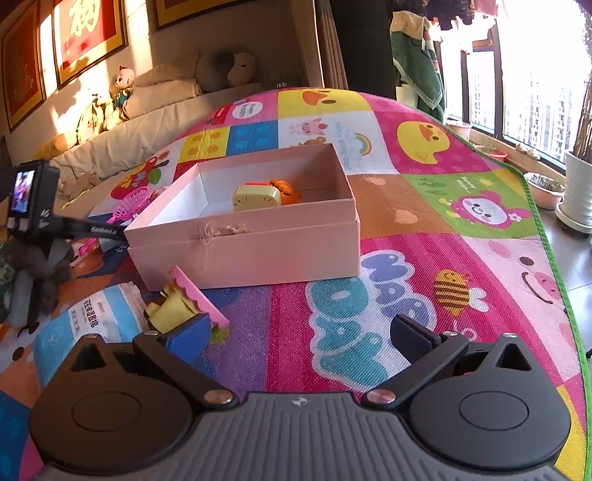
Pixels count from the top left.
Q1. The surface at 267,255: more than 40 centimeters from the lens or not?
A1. no

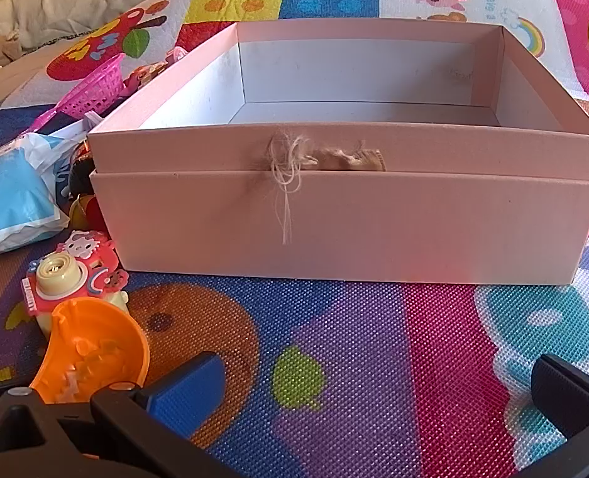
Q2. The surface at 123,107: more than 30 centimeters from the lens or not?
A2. no

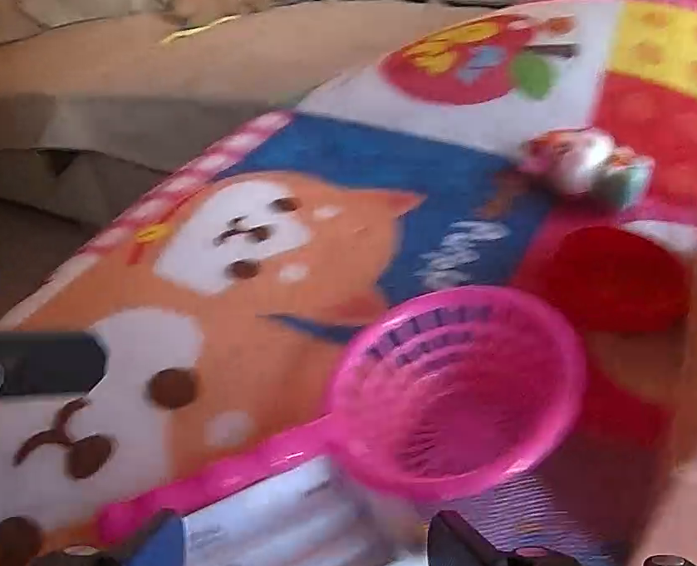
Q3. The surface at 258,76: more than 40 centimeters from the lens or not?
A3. yes

